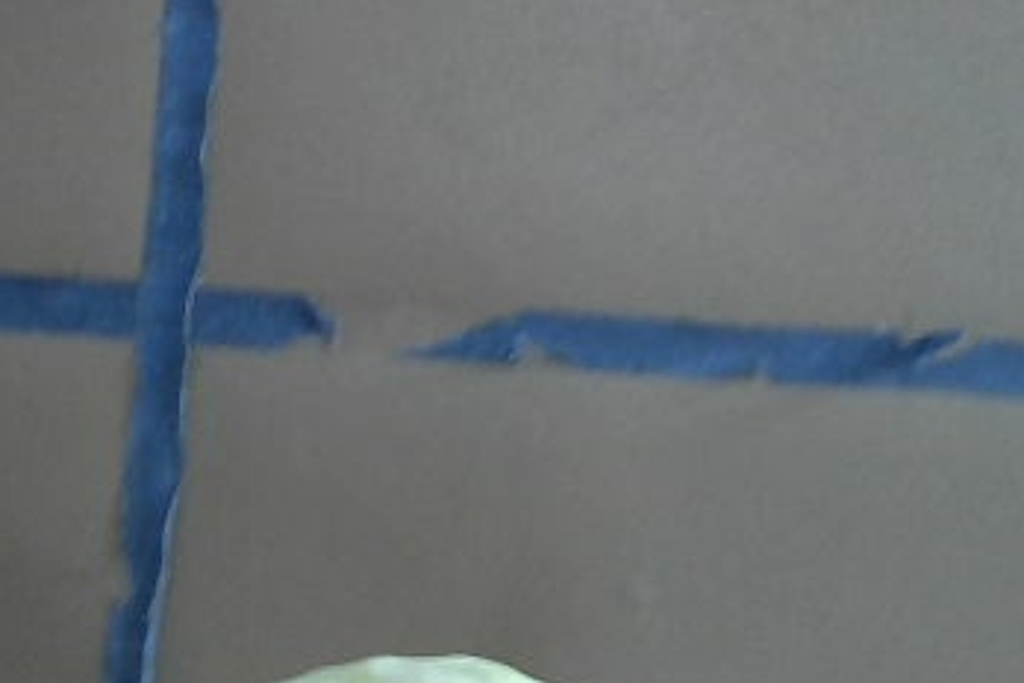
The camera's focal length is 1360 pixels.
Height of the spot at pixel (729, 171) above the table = 0 in
